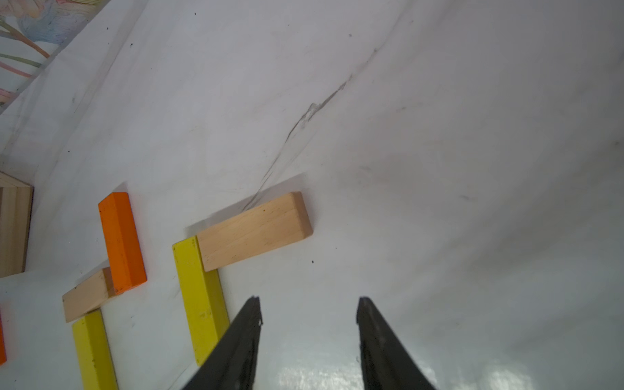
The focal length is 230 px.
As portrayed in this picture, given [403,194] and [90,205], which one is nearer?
[403,194]

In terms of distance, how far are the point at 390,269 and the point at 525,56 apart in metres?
0.121

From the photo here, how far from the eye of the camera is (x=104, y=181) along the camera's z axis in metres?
0.248

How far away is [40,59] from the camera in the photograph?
13.82 inches

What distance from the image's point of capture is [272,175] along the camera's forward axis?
0.540ft

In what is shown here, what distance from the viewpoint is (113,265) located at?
0.707 feet

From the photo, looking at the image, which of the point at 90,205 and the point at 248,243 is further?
the point at 90,205

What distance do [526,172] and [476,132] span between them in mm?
28

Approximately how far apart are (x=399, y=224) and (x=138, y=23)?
0.309 meters

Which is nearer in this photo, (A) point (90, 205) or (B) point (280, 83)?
(B) point (280, 83)

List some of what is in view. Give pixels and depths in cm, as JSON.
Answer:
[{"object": "beige plank", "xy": [253, 231], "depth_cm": 15.4}]

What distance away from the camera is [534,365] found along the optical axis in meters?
0.113

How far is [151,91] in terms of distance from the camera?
217 millimetres

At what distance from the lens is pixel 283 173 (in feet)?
0.529

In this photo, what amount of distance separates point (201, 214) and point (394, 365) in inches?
6.82

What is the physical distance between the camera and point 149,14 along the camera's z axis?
0.220 meters

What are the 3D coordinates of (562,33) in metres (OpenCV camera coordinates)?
(0.117, -0.070, 0.106)

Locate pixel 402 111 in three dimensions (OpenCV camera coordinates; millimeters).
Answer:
(52, -45, 132)
